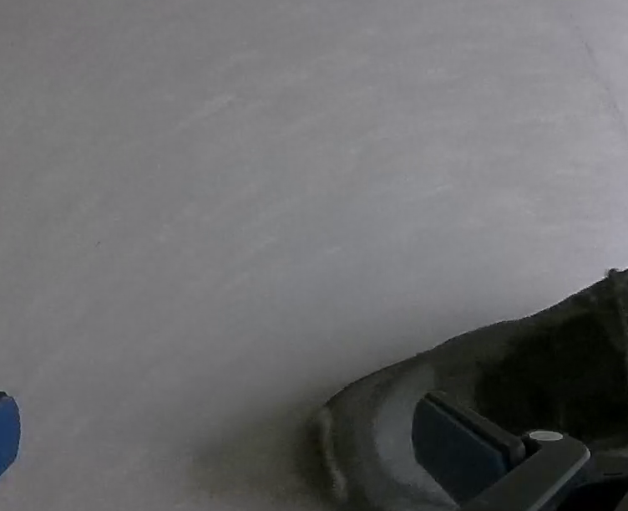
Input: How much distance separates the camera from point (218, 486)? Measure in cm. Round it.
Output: about 33 cm
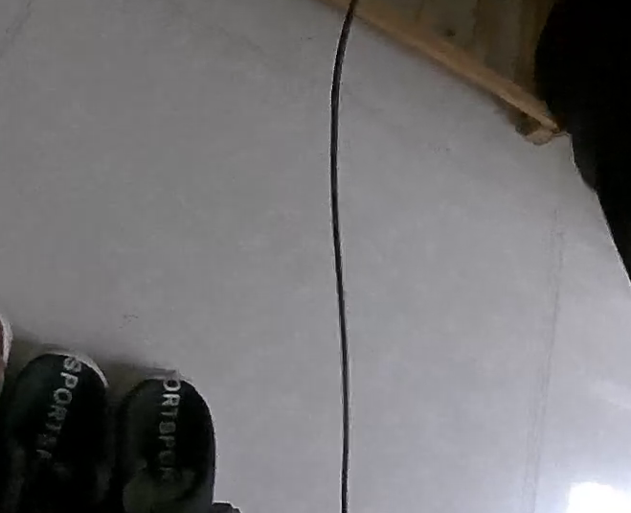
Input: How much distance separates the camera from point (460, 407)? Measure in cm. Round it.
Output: about 67 cm
